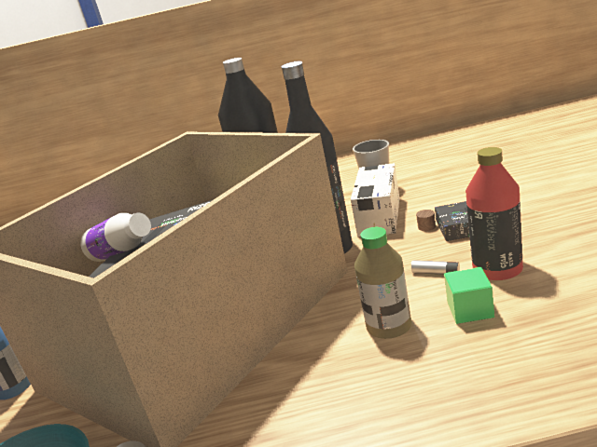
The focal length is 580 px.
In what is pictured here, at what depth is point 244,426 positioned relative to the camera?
63.5 centimetres

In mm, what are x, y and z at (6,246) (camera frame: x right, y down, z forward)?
(-356, 28, 710)

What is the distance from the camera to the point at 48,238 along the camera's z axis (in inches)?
29.64

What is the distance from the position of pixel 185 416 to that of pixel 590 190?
725 mm

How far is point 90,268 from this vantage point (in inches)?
31.84

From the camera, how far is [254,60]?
1262mm

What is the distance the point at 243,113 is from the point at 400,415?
51.1 cm

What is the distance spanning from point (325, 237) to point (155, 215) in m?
0.268

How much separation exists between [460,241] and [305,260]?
25.9 centimetres

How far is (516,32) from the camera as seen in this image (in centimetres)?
130.2

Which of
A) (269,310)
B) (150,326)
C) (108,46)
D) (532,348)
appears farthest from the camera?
(108,46)

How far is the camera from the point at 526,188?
999 mm

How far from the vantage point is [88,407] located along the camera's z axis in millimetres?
679

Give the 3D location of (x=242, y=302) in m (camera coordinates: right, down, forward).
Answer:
(-0.066, 0.093, 0.690)

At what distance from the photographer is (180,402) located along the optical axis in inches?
24.61

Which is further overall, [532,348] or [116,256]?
[116,256]

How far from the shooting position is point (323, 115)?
1.331m

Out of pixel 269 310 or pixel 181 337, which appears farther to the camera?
pixel 269 310

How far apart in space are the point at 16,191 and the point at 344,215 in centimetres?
82.3

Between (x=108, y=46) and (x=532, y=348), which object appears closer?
(x=532, y=348)

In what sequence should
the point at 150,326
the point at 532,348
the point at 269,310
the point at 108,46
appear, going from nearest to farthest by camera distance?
the point at 150,326 < the point at 532,348 < the point at 269,310 < the point at 108,46

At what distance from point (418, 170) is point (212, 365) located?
66.2cm

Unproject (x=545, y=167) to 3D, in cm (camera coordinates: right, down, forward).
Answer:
(44.8, -10.3, 105.9)
